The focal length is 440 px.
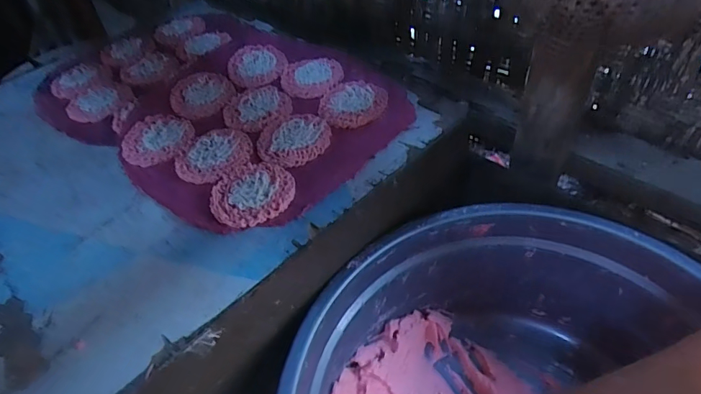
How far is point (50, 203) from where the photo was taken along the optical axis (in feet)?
1.48

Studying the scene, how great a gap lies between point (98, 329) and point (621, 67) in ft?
2.08

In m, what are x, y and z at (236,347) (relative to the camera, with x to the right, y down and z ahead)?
(-0.097, 0.128, 0.376)

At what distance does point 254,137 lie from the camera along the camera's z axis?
0.49 meters

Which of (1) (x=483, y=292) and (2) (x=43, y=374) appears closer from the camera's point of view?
(2) (x=43, y=374)

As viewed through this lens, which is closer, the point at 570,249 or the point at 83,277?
the point at 83,277

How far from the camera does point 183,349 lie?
33.0cm

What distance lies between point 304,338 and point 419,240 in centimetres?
16.2

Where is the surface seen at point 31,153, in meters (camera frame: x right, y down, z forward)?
(-0.393, -0.054, 0.544)

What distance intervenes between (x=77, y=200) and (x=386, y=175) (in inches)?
12.70

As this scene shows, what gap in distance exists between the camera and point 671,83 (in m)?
0.52

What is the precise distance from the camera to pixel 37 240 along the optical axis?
415 millimetres

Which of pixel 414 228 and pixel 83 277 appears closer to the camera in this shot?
pixel 83 277

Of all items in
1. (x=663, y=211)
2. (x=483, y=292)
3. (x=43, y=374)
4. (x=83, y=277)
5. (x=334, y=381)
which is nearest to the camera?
(x=43, y=374)

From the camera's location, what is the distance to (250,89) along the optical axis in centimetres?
54.8

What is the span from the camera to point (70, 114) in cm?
55.2

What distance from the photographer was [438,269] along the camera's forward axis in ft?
1.66

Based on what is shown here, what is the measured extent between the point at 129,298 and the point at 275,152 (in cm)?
19.3

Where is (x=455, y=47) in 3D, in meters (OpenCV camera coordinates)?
(0.168, -0.240, 0.708)

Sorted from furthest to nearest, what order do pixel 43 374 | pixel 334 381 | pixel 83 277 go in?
pixel 334 381 → pixel 83 277 → pixel 43 374

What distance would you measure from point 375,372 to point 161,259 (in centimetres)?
24.3

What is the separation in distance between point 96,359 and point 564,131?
1.650ft

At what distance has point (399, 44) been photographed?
2.556 feet
